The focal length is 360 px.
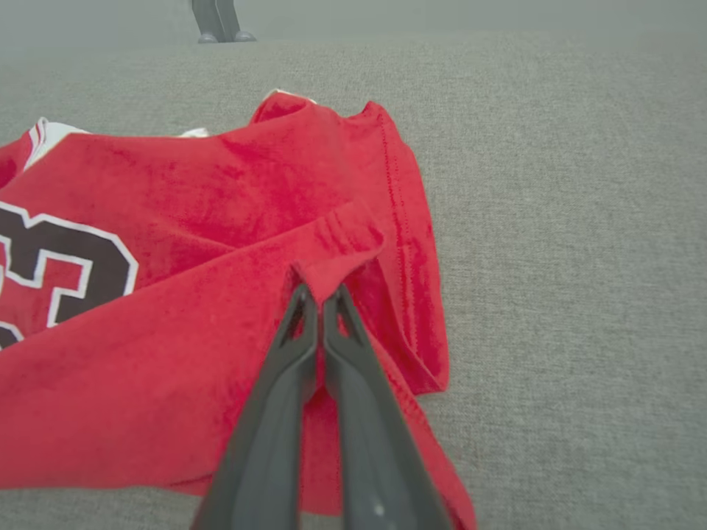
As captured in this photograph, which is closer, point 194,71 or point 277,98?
point 277,98

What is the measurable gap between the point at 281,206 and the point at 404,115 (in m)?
0.120

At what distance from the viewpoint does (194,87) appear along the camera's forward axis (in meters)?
0.269

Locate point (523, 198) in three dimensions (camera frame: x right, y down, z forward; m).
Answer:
(0.087, -0.035, 0.200)

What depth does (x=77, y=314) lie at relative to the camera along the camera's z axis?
131 mm

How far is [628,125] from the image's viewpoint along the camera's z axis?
0.234 m

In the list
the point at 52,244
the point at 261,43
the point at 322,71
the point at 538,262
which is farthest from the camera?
the point at 261,43

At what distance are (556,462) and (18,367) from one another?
0.649 feet

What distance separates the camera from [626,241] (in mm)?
186

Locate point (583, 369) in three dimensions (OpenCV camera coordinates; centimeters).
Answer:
(9.0, 4.1, 15.3)

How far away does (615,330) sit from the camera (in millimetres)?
162

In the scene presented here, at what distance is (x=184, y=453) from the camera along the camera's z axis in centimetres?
11.7

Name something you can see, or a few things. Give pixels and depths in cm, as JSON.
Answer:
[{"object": "jersey", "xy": [166, 294], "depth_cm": 13.0}]

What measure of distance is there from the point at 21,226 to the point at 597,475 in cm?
23.4

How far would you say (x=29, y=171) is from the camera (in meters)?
0.130

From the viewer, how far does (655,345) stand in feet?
0.521

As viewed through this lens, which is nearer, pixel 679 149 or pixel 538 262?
pixel 538 262

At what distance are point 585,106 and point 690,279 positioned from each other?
127mm
